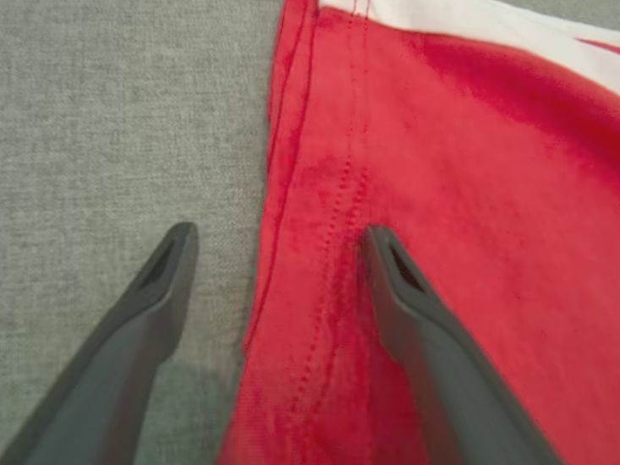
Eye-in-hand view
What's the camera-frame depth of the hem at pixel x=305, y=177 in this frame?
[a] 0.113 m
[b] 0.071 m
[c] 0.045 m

a

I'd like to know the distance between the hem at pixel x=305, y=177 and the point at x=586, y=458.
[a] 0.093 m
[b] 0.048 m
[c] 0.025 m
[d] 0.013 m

a

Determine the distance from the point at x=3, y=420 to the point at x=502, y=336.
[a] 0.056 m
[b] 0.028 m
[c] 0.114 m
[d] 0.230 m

c

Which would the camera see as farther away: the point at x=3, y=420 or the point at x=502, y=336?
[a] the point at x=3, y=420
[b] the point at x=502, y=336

b

